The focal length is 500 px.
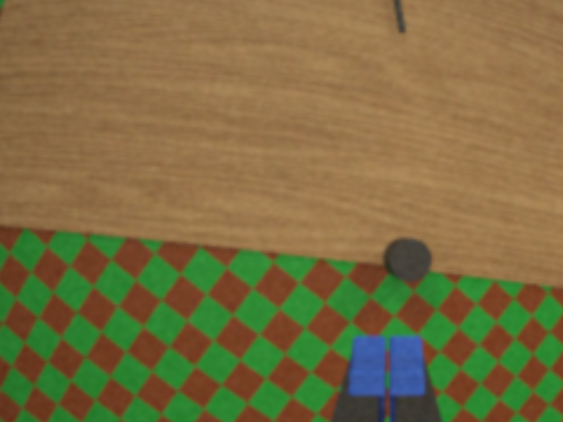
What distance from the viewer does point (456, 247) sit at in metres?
0.225

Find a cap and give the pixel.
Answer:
(407, 259)

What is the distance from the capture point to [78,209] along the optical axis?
219 mm

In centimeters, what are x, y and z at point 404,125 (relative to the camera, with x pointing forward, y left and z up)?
(22.5, -5.6, 4.1)

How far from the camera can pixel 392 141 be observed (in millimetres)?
225

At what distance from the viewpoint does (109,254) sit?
22.0 centimetres

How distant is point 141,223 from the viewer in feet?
0.721

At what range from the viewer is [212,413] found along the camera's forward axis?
220 mm

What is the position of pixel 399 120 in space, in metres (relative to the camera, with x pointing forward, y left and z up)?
(0.225, -0.053, 0.043)

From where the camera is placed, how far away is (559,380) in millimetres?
227

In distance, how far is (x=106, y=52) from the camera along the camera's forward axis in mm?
221
